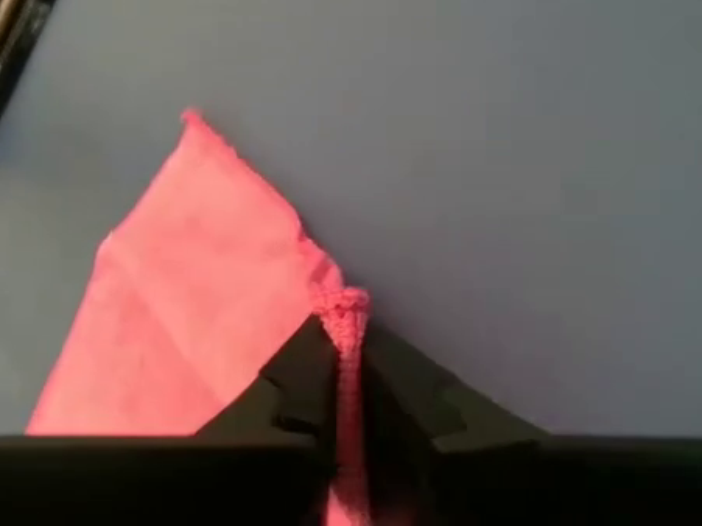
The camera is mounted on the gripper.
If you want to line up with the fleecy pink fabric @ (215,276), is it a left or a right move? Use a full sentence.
Aligning the TCP with the fleecy pink fabric @ (215,276) requires a shift to the left.

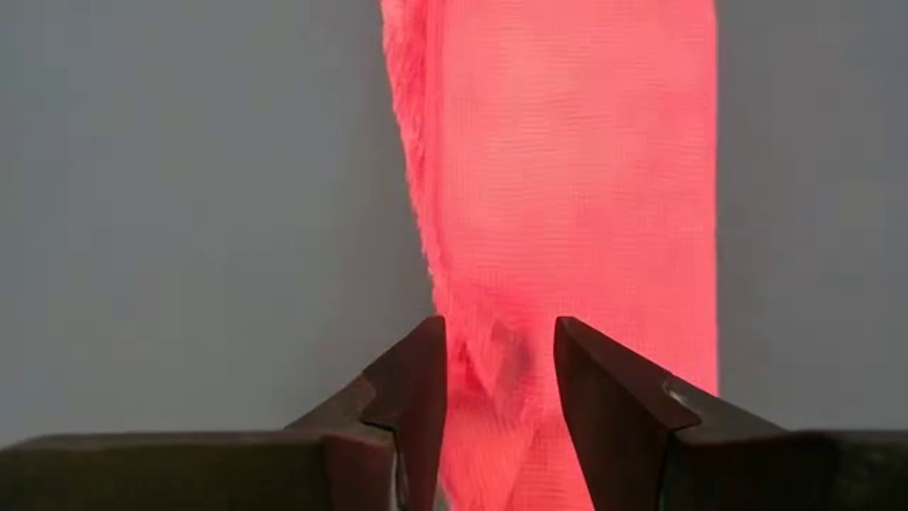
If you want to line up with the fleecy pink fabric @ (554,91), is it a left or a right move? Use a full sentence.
Aligning the TCP with the fleecy pink fabric @ (554,91) requires a shift to the right.

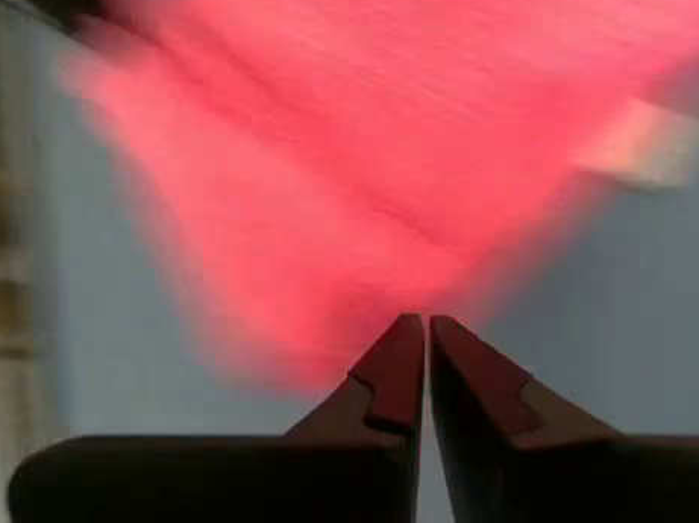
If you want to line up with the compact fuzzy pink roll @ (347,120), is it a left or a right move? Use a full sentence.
Aligning the TCP with the compact fuzzy pink roll @ (347,120) requires a shift to the left.

